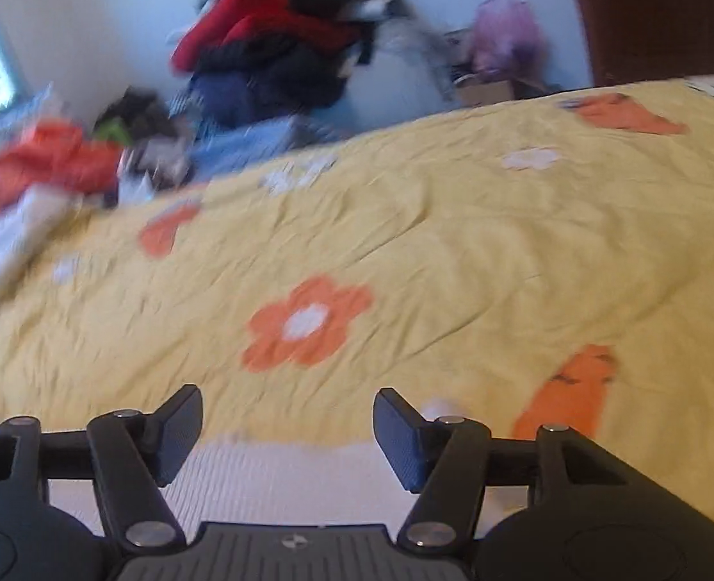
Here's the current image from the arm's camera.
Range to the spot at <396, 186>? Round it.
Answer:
47 cm
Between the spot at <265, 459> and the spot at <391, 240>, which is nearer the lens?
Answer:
the spot at <265, 459>
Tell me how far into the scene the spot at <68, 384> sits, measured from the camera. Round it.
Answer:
37 cm
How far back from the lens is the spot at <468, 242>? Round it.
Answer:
36 cm
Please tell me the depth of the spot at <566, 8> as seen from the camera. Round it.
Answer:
172 cm
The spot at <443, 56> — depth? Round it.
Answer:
168 cm
